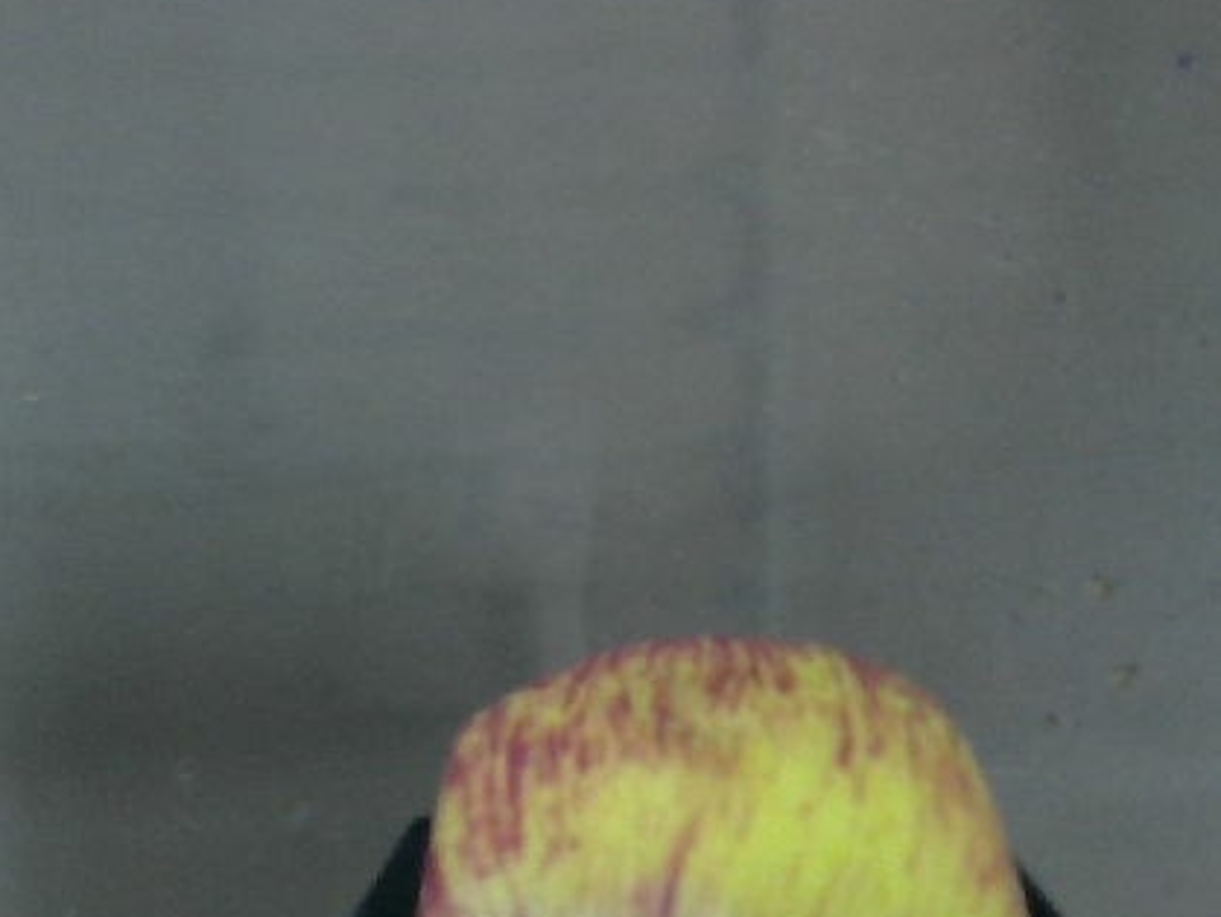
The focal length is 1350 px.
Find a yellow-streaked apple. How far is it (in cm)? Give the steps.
Position in the image: (722, 906)
Endpoints: (422, 892), (1020, 892)
Span in pixels = 1020 - 422 = 598 px
Actual span ~ 5.2 cm
Depth = focal length * actual span / span in pixels = 1350 * 5.2 / 598 = 11.7 cm
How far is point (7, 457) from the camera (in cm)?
18.5
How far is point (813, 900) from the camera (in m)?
0.110
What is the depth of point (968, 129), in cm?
18.4
